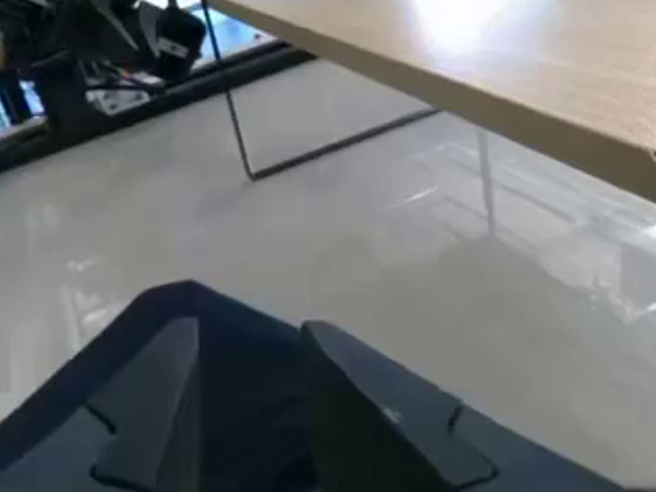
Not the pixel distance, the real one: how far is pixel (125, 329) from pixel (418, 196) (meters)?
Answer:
about 0.236 m
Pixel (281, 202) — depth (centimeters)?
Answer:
about 49.4 cm
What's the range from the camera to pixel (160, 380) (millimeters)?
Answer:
about 79 mm
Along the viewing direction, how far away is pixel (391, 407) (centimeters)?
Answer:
about 7.8 cm
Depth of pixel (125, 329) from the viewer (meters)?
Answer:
about 0.301 m
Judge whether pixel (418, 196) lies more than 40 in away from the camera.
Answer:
no
